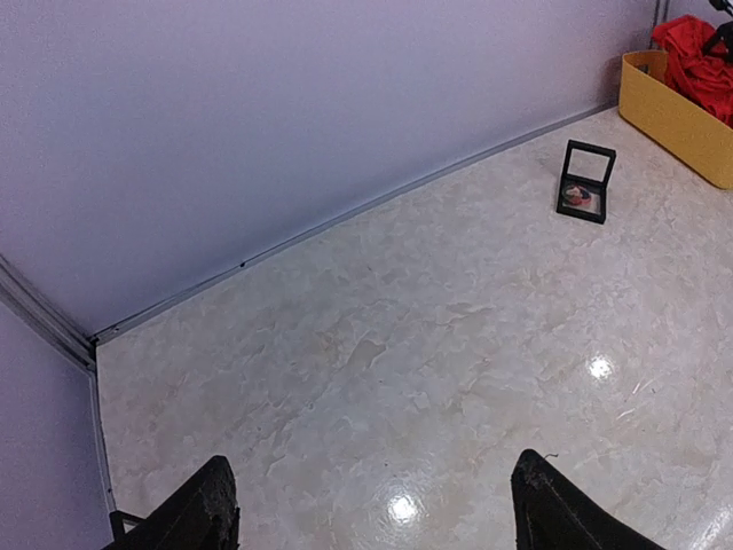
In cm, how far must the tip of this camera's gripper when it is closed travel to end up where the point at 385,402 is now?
29.3

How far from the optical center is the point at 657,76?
0.616 m

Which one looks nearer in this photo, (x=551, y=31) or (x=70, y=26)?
(x=70, y=26)

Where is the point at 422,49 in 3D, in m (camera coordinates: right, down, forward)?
(0.068, -0.284, 0.453)

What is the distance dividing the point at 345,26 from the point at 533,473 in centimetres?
45.4

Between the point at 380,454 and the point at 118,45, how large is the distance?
46.3cm

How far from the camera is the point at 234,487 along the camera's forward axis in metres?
0.095

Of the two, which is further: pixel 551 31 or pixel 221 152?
pixel 551 31

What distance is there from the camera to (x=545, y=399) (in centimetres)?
35.1

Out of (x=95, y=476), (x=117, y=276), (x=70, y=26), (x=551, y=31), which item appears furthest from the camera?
(x=551, y=31)

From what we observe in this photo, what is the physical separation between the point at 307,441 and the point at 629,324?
0.362 m

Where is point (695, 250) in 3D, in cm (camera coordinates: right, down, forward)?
(44.6, -3.4, 42.3)

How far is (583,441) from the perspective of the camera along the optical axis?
31.7cm

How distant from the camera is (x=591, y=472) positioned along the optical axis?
0.298 m

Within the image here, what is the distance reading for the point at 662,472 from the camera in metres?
0.278

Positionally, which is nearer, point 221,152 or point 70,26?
point 70,26

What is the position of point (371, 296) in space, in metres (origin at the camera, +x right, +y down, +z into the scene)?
(0.005, 0.023, 0.461)

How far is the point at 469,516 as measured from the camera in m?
0.298

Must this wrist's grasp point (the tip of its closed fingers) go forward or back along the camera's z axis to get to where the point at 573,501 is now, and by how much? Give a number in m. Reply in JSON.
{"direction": "back", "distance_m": 0.029}

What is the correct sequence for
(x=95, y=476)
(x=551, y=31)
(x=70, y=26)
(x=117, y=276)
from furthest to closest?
(x=551, y=31), (x=117, y=276), (x=95, y=476), (x=70, y=26)

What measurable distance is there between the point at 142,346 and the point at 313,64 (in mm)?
403

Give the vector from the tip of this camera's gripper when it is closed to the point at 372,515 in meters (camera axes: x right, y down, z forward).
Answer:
(0.003, 0.158, 0.217)

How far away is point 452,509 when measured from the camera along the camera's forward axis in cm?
30.4

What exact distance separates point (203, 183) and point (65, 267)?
213 mm

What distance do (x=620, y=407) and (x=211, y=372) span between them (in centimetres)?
43.5

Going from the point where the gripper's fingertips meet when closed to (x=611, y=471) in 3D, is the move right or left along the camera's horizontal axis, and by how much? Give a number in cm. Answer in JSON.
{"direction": "right", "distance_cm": 22.1}

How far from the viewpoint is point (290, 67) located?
1.311ft
